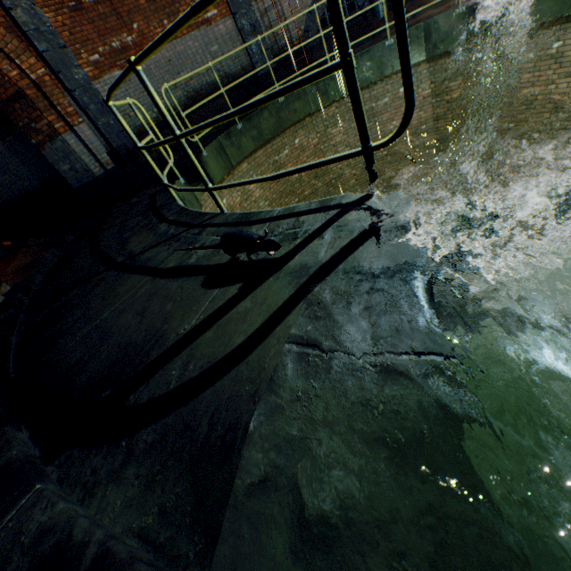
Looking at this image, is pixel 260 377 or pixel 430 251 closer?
pixel 260 377

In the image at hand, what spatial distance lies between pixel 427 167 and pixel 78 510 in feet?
33.7

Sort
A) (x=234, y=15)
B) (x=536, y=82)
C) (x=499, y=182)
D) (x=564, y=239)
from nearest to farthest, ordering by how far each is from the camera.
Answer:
(x=564, y=239), (x=536, y=82), (x=499, y=182), (x=234, y=15)

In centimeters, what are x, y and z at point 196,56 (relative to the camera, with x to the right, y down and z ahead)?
(-275, -710, 885)

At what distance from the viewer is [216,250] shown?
2.15 meters

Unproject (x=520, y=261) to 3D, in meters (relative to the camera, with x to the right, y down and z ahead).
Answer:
(1.26, -0.13, 1.53)

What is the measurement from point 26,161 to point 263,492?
11.0m

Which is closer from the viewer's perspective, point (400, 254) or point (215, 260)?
point (400, 254)

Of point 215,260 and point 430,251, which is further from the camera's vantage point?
point 430,251

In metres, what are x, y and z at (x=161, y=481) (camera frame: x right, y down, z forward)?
(-0.43, 0.67, 0.98)

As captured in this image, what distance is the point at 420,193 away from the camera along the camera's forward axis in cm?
935

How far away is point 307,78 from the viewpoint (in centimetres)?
156

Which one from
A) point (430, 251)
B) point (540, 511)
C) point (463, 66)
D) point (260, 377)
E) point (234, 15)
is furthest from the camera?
point (430, 251)

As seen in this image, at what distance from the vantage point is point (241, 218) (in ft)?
7.90

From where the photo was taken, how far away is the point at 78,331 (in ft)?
6.90

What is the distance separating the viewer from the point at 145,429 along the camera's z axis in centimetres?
118

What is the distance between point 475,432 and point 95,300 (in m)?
2.69

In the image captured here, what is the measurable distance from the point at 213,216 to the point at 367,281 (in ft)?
6.08

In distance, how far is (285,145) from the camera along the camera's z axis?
806 cm

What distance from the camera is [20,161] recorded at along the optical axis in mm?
8062

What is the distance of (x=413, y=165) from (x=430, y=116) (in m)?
1.36

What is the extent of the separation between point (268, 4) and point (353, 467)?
12247 millimetres

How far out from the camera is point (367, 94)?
783 centimetres
